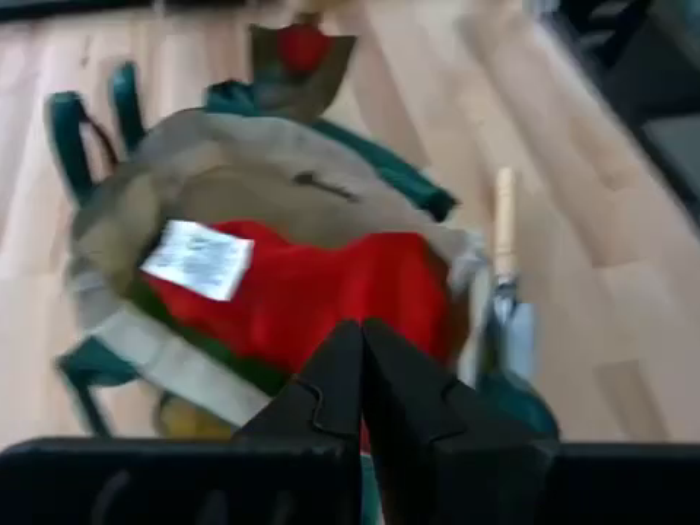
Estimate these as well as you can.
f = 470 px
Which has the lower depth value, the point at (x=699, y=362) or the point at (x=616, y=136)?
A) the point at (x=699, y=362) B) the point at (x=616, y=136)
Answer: A
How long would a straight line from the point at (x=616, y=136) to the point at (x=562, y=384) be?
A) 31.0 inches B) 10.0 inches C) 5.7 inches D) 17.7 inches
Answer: B
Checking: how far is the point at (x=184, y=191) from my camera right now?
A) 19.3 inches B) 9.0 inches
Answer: B
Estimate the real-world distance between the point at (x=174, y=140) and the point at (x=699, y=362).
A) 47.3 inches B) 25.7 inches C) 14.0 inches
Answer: C
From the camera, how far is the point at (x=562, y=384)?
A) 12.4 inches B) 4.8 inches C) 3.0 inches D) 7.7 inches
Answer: A
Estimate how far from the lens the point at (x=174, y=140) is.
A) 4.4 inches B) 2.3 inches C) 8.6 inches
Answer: C
